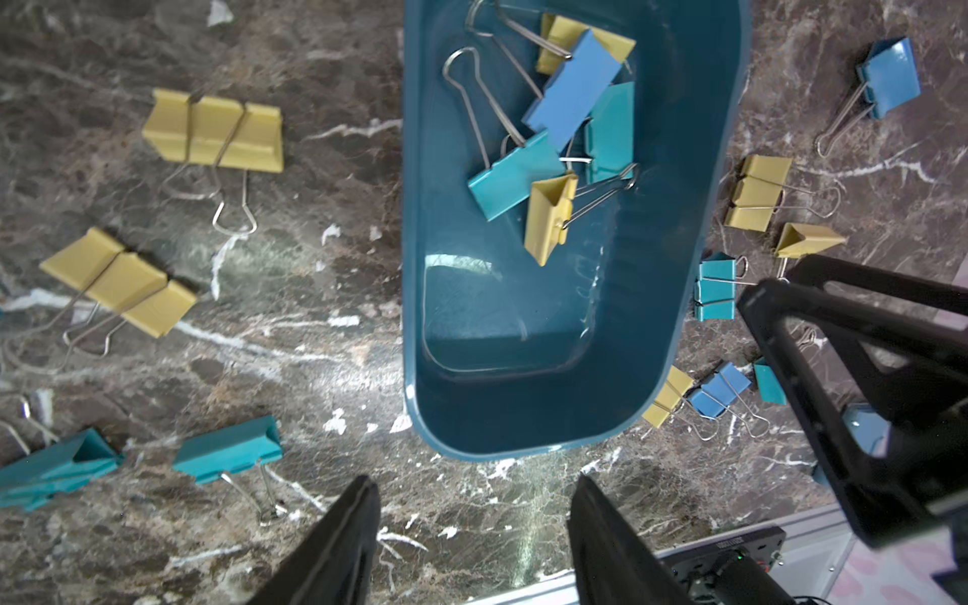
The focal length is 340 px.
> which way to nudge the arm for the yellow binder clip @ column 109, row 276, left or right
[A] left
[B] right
[A]
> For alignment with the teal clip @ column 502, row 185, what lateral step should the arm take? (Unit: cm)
1.7 cm to the right
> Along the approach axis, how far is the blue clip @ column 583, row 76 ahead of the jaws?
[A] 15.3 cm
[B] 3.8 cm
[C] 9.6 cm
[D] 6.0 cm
[A]
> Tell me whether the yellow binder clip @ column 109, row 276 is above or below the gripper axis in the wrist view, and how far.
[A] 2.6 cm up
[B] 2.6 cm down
[A]
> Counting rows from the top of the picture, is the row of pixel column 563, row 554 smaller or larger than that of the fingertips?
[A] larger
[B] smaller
[A]
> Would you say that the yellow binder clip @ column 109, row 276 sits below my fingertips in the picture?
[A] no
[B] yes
[A]
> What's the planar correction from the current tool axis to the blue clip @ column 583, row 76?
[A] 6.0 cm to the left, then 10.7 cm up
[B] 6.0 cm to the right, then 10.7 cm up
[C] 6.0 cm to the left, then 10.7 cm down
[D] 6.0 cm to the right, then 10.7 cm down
[B]
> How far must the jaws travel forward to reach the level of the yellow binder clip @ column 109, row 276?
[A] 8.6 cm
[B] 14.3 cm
[A]
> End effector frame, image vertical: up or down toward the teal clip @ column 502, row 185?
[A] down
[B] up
[B]
